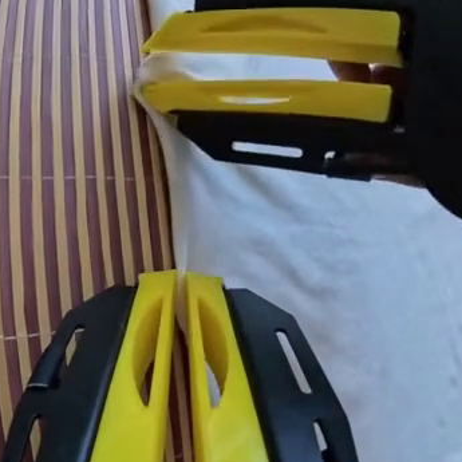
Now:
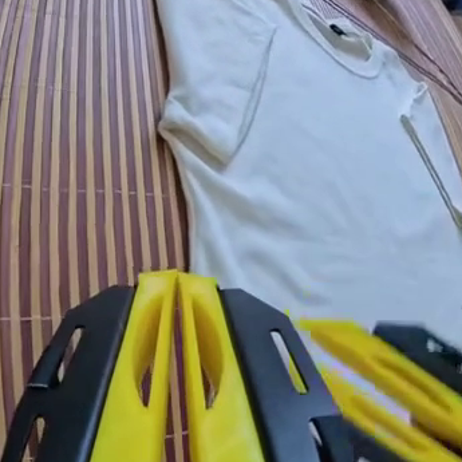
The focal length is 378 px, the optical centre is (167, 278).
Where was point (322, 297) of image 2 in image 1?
[328, 289]
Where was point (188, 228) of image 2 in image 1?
[171, 216]
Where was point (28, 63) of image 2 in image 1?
out of view
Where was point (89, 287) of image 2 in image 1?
[59, 296]
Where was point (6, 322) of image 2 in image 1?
out of view
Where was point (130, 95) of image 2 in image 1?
[106, 57]
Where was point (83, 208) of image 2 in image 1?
[50, 199]
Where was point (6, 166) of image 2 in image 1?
out of view
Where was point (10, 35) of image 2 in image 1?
out of view
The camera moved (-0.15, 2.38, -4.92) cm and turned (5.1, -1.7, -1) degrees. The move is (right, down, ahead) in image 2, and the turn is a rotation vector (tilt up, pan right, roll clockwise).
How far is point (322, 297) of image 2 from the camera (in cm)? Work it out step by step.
Same point in image 1: (328, 289)
Lens distortion: too large to triangulate
Depth by eye ≈ 36.9 cm
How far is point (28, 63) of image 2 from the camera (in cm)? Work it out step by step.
Same point in image 1: out of view, so can't triangulate
Depth by eye ≈ 28.9 cm
